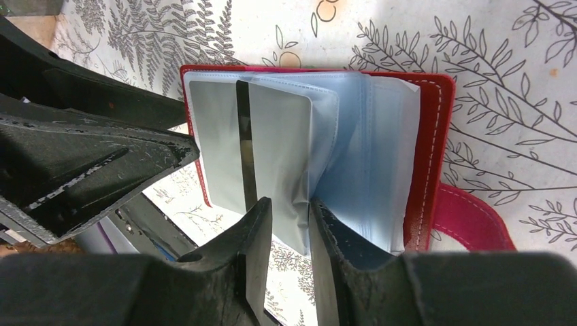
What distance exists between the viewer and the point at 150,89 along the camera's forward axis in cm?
22.8

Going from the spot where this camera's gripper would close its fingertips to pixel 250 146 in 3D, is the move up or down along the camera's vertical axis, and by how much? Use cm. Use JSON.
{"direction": "up", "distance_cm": 2.9}

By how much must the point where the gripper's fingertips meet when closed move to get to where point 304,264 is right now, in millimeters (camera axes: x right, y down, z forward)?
(9, 45, 41)

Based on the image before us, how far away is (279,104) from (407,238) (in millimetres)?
82

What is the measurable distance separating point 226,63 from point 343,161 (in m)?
0.090

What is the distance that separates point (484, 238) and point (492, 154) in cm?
3.2

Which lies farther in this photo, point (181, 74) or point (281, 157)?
point (181, 74)

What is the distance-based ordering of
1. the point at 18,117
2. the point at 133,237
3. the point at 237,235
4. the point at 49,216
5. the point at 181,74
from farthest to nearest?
the point at 133,237 > the point at 181,74 > the point at 49,216 > the point at 18,117 > the point at 237,235

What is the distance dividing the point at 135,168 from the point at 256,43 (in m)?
0.092

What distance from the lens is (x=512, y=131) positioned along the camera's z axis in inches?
3.76

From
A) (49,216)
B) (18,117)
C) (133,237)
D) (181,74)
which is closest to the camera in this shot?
(18,117)

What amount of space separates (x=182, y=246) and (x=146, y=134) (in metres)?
0.190

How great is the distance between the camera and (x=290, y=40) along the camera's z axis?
0.443 feet

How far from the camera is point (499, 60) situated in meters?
0.091

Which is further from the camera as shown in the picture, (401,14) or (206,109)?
(206,109)

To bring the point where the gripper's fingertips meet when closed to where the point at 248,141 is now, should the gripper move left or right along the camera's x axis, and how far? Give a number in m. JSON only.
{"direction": "left", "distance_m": 0.023}

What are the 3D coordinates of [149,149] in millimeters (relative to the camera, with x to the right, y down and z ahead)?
(-74, -9, 154)

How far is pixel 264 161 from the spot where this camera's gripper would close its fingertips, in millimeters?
26

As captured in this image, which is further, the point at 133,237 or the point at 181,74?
the point at 133,237

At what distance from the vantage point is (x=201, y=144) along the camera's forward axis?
188 mm

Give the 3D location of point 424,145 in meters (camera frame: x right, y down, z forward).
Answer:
(0.049, -0.008, 0.109)

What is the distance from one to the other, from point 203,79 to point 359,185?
105mm

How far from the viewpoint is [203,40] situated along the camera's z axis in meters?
0.171

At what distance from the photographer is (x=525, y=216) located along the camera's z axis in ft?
0.335

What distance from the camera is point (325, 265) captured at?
73 mm

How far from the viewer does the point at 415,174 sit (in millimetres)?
115

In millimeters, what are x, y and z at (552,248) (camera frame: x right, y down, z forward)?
(90, 28, 101)
